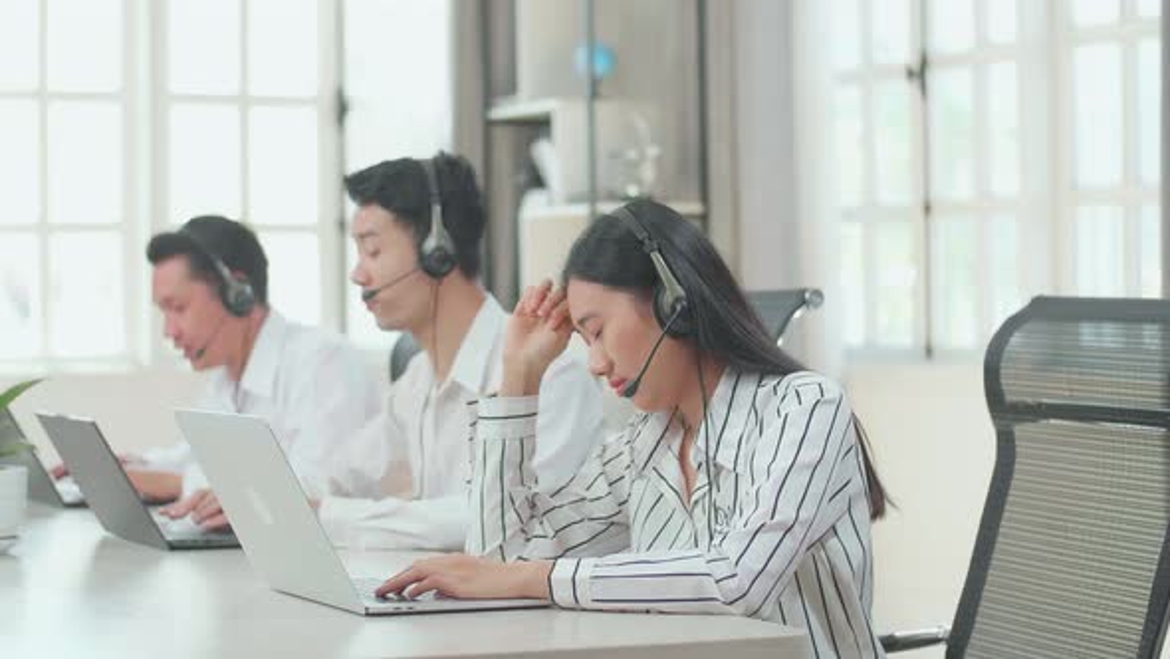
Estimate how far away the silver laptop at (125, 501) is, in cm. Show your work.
Endpoints: (38, 414), (206, 549)
Actual size ≈ 30.9 cm
Size in the image = √((206 - 38)² + (549 - 414)²) = 216 px
Focal length ≈ 1910 px
Distance = focal length · actual size / size in the image = 1910 · 30.9 / 216 = 273.2 cm
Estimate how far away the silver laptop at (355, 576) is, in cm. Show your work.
Endpoints: (176, 413), (485, 609)
Actual size ≈ 38.4 cm
Size in the image = √((485 - 176)² + (609 - 413)²) = 366 px
Distance = focal length · actual size / size in the image = 1910 · 38.4 / 366 = 200.4 cm
